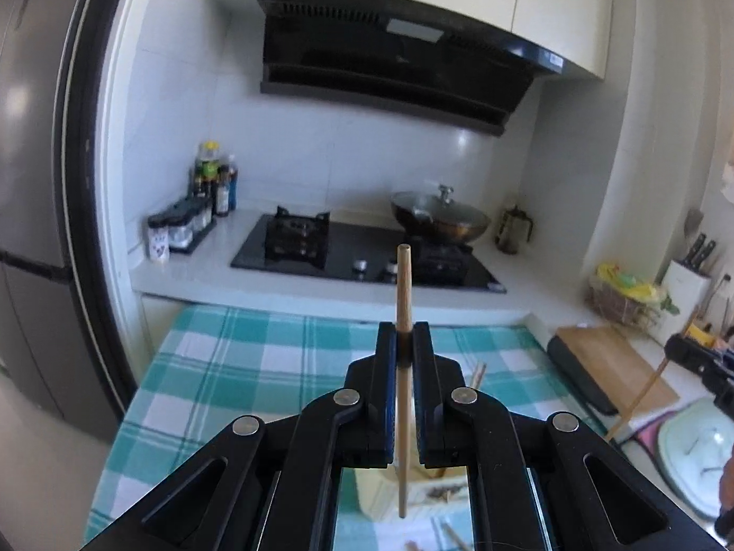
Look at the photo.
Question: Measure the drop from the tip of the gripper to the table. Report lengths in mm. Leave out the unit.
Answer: 360

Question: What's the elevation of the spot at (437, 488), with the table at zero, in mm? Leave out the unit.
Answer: 108

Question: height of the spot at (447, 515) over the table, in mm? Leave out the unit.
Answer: 0

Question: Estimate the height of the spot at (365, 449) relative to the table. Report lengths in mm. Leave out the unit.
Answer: 374

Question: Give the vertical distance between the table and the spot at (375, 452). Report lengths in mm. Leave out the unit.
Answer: 374

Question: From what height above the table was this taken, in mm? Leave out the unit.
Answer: 439

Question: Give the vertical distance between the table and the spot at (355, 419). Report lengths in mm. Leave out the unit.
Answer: 372

